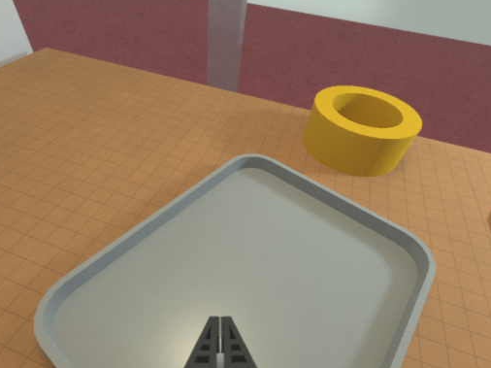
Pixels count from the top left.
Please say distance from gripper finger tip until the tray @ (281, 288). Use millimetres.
70 millimetres in a straight line.
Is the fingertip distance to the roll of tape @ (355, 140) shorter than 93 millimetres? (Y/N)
N
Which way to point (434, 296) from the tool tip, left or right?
The answer is right.
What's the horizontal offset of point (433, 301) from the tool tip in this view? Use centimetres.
16.3 centimetres to the right, more or less.
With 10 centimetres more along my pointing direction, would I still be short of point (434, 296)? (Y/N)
N
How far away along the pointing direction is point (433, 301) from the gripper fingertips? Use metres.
About 0.053 metres.
